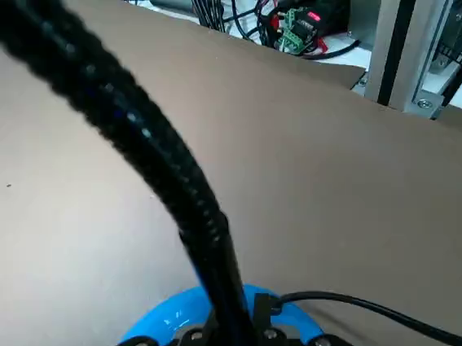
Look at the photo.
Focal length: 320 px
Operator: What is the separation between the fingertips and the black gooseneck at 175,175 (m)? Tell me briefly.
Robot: The gap from the gripper tips to the black gooseneck at 175,175 is around 0.116 meters.
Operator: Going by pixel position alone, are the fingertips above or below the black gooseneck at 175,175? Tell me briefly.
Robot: In the frame, the fingertips are below the black gooseneck at 175,175.
